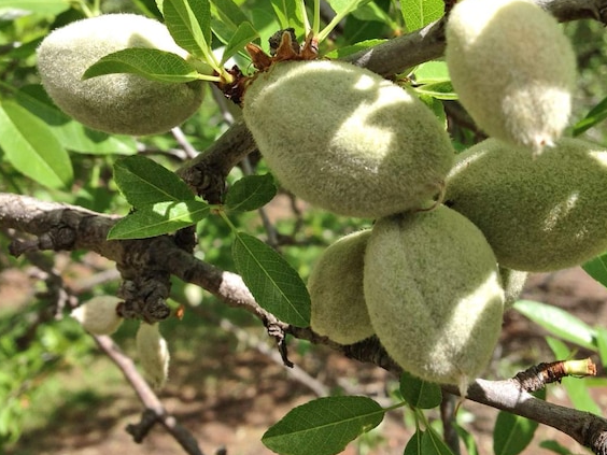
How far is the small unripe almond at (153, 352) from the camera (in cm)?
26.5
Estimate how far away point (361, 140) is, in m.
0.16
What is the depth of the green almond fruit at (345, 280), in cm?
18.9
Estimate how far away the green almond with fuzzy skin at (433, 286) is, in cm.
16.1
